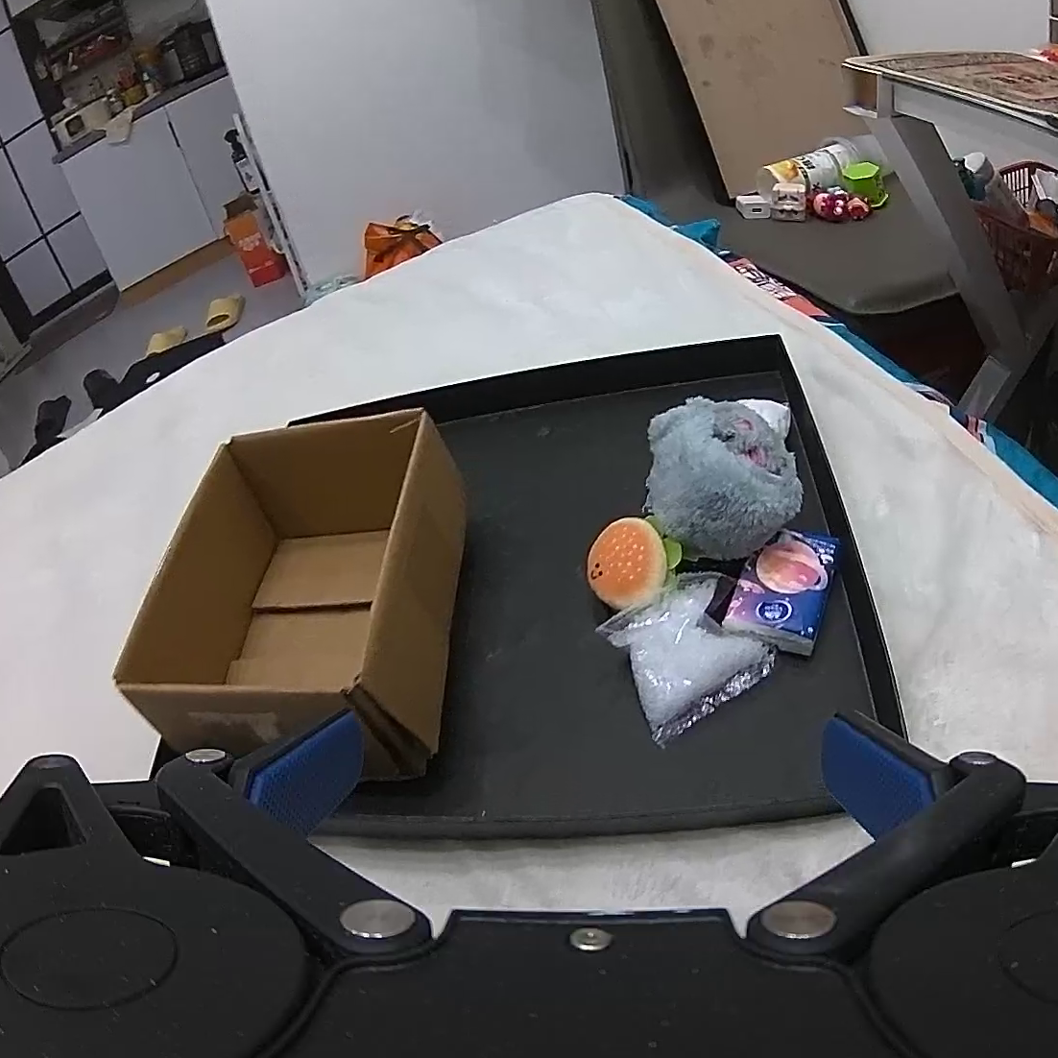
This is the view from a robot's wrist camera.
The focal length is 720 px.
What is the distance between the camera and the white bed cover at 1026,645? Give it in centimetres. 31cm
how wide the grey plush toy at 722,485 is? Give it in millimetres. 76mm
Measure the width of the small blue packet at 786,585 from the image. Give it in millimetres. 45mm
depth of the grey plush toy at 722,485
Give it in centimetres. 33cm
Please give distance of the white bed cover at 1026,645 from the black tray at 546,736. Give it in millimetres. 245mm
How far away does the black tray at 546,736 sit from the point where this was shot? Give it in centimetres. 34cm
